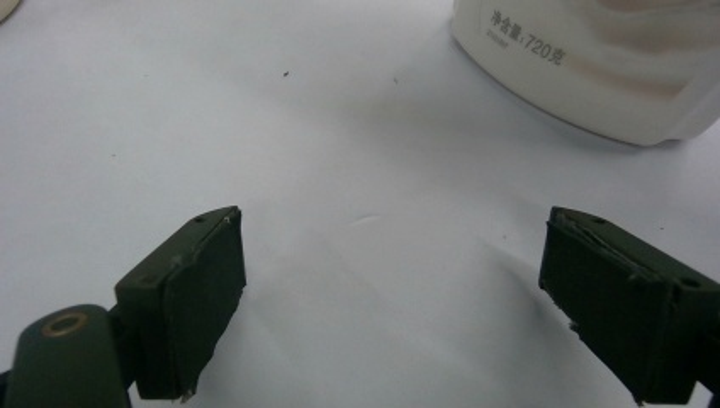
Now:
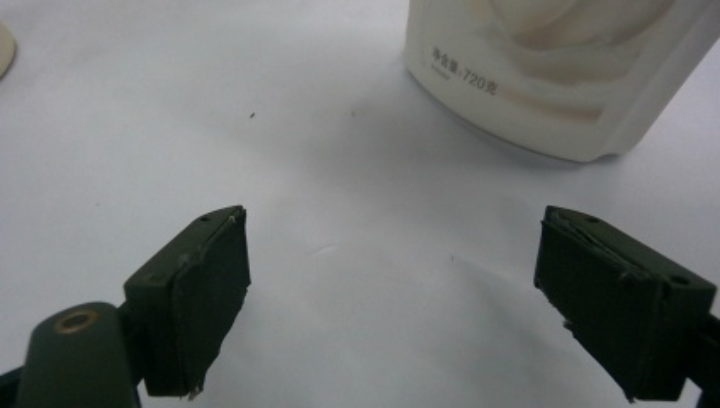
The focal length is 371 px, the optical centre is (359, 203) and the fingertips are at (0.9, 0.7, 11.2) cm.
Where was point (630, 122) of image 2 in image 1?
[711, 102]
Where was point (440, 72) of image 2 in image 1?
[497, 39]
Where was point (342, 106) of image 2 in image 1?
[383, 72]
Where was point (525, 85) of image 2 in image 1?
[599, 54]
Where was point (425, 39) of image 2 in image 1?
[485, 2]
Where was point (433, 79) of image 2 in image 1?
[487, 48]
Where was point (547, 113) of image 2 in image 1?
[618, 86]
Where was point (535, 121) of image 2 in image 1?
[601, 96]
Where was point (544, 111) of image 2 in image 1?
[614, 84]
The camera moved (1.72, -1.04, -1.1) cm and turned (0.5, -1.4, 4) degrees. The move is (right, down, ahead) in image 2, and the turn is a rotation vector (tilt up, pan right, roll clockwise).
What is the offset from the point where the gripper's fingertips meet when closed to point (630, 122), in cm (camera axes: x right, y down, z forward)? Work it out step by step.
Same point in image 1: (711, 102)
Lens distortion: small
With the camera's turn undone = (711, 102) rotated by (-0.5, 1.4, -4) degrees = (720, 78)
Shift in x = 720 − 630 = 90 px
Pixels from centre = 720 − 359 = 361 px
Depth = (focal length × move right − pixels from centre × move ahead) ÷ shift = (371 × 1.72 − 361 × (-1.1)) ÷ 90 = (638.12 − (-397.1)) ÷ 90 = 1035.22 ÷ 90 = 11.5 cm
Right of the camera = (x − centre x) × depth ÷ focal length = (630 − 359) × 11.5 ÷ 371 = 8.4 cm
Down from the camera = (y − centre y) × depth ÷ focal length = (122 − 203) × 11.5 ÷ 371 = -2.5 cm
From the fingertips = (right, down, depth) − fingertips = (8.4, -2.5, 11.5) − (0.9, 0.7, 11.2) = (7.5, -3.2, 0.3) cm
Between the fingers? no
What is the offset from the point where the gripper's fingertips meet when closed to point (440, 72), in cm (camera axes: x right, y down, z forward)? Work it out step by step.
Same point in image 1: (497, 39)
Lens distortion: small
With the camera's turn undone = (497, 39) rotated by (-0.5, 1.4, -4) degrees = (495, 32)
Shift in x = 495 − 440 = 55 px
Pixels from centre = 495 − 359 = 136 px
Depth = (focal length × move right − pixels from centre × move ahead) ÷ shift = (371 × 1.72 − 136 × (-1.1)) ÷ 55 = (638.12 − (-149.6)) ÷ 55 = 787.72 ÷ 55 = 14.3 cm
Right of the camera = (x − centre x) × depth ÷ focal length = (440 − 359) × 14.3 ÷ 371 = 3.1 cm
Down from the camera = (y − centre y) × depth ÷ focal length = (72 − 203) × 14.3 ÷ 371 = -5.0 cm
From the fingertips = (right, down, depth) − fingertips = (3.1, -5.0, 14.3) − (0.9, 0.7, 11.2) = (2.2, -5.7, 3.1) cm
Between the fingers? no
